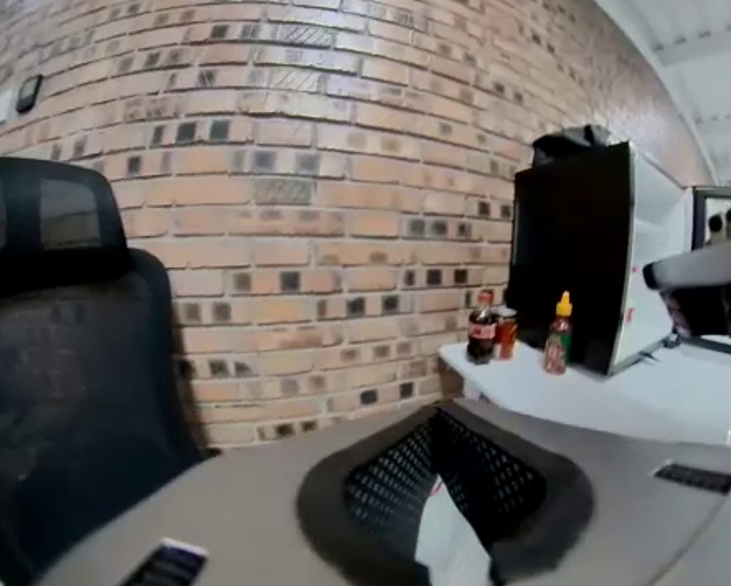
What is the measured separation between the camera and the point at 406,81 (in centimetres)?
46.5

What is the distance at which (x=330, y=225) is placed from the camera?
52.0 centimetres

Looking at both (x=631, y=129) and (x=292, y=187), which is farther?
(x=631, y=129)

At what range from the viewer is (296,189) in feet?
1.603

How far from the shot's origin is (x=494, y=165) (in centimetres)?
55.6

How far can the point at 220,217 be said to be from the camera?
471 mm

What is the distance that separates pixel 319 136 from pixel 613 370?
789mm

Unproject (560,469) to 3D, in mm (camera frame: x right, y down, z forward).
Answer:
(47, 48, 45)

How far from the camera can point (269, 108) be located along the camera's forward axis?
43.5 cm

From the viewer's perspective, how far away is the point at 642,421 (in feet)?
0.769

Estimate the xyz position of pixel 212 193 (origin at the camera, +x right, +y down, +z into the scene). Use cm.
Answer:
(-30.8, -18.5, 45.7)

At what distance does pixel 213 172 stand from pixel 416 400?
727 millimetres

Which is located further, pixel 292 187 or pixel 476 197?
pixel 476 197

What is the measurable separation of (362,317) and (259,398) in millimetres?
307

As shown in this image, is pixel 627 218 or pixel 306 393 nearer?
pixel 627 218

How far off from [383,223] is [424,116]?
0.915 feet

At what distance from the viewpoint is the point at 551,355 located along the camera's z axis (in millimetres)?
426
